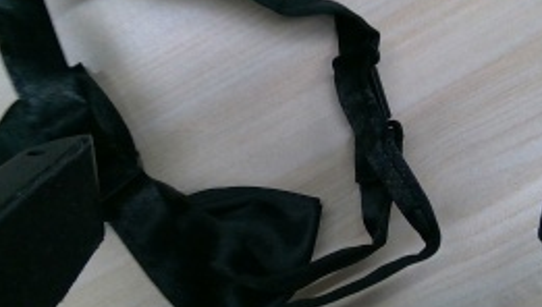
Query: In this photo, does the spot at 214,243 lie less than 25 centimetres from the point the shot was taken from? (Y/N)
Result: Y
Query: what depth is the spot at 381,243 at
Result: about 12.5 centimetres
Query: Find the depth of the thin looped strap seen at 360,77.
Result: about 13.6 centimetres
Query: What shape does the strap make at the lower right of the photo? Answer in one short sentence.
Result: It makes a narrow loop.
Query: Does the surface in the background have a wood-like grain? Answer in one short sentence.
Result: Yes, the surface has a wood-like grain.
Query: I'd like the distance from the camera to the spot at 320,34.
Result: about 14.3 centimetres
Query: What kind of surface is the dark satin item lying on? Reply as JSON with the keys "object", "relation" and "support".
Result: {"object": "dark satin item", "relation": "on", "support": "pale wood-grain surface"}
